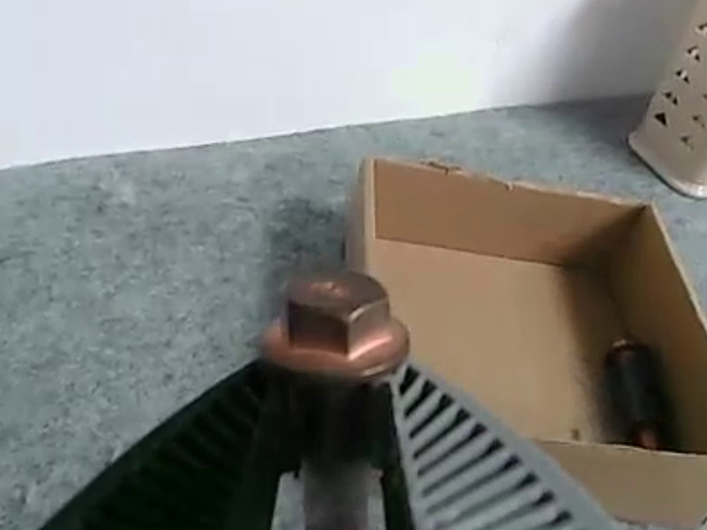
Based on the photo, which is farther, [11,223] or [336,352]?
[11,223]

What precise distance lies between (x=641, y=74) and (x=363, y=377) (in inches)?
21.75

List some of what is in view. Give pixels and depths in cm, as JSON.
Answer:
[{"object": "bolt", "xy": [338, 325], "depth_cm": 10.9}, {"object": "cardboard box", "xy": [495, 209], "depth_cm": 40.9}]

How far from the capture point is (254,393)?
11.7 cm

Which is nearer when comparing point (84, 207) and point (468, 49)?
point (84, 207)

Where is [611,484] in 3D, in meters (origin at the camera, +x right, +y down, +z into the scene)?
(0.097, 0.083, 0.306)

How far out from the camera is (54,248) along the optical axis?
0.374 metres

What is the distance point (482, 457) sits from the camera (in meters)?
0.096

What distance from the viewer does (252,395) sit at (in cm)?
11.6

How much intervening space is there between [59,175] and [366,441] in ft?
1.112

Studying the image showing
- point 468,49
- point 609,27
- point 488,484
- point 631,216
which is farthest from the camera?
point 609,27

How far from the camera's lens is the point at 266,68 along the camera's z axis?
44.2cm

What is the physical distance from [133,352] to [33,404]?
0.145 ft

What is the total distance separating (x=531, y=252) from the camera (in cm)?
42.8

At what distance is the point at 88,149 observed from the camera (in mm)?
424

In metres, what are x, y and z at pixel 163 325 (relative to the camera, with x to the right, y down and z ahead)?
(-0.084, 0.027, 0.356)

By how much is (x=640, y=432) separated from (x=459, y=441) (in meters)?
0.278

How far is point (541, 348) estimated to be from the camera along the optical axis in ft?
1.268
